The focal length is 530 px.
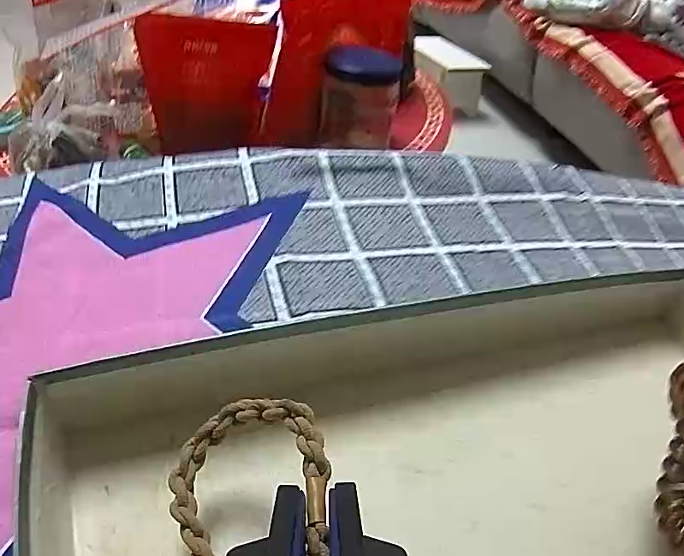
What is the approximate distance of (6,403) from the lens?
0.17m

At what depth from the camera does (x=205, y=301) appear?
0.725ft

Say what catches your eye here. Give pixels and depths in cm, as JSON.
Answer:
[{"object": "tray", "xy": [484, 412], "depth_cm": 18.7}, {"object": "long sofa", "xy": [659, 90], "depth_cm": 97.4}]

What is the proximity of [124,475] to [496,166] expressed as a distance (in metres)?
0.27

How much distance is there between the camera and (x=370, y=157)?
0.990ft

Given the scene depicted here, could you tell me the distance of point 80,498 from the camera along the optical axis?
0.15 metres

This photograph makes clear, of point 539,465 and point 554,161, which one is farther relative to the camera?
point 554,161

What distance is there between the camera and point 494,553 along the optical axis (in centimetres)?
14.7

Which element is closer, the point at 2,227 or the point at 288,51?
the point at 2,227

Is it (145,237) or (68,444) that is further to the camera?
(145,237)

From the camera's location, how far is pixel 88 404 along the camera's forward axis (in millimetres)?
149

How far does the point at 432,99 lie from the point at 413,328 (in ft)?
2.52

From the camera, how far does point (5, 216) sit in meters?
0.25

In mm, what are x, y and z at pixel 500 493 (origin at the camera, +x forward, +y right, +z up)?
(163, 55, -72)

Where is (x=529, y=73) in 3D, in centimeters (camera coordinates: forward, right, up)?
(140.6, 54.4, 61.5)

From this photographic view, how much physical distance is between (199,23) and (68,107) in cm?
20.9

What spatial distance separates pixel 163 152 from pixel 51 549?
0.56 meters

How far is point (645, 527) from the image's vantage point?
15.7 centimetres
